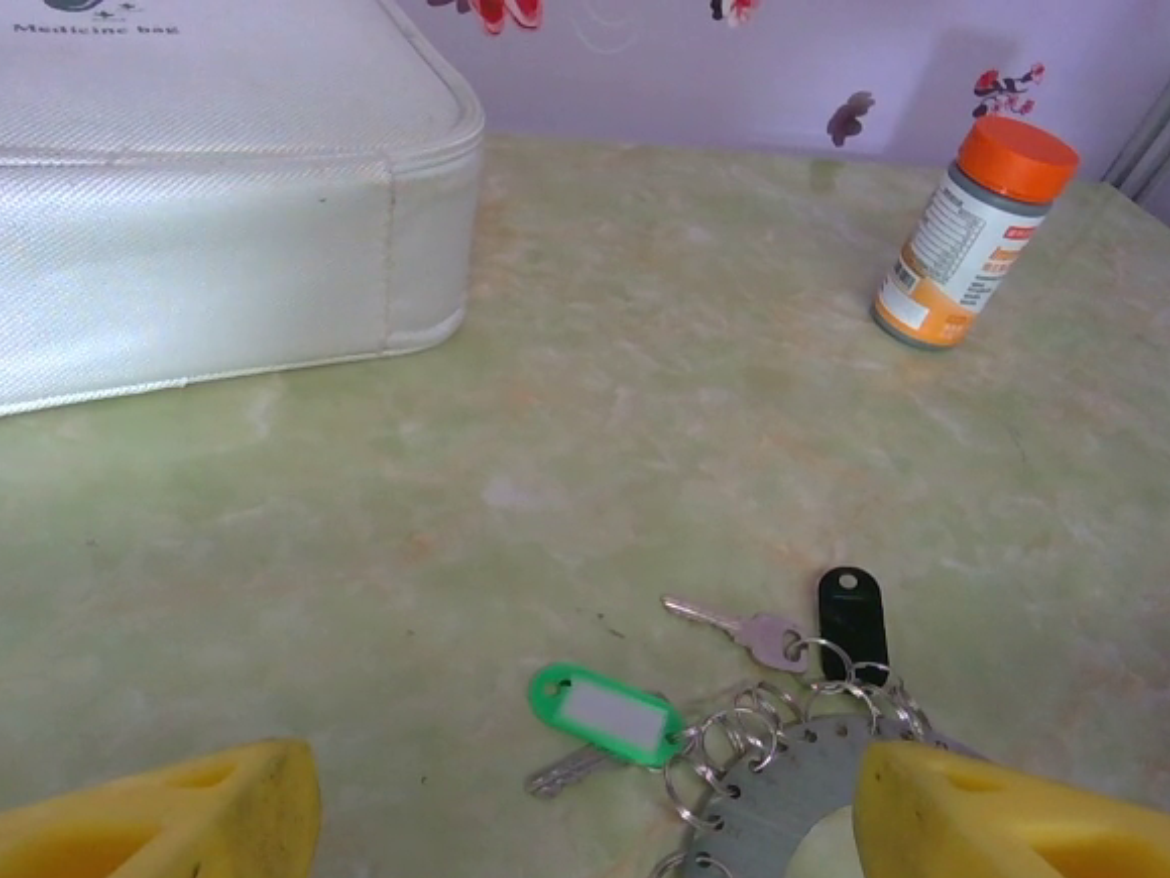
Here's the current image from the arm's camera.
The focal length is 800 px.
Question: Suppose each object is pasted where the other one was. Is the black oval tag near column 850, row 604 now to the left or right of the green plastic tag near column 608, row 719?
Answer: left

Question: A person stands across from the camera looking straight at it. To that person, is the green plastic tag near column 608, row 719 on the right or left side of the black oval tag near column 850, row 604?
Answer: right

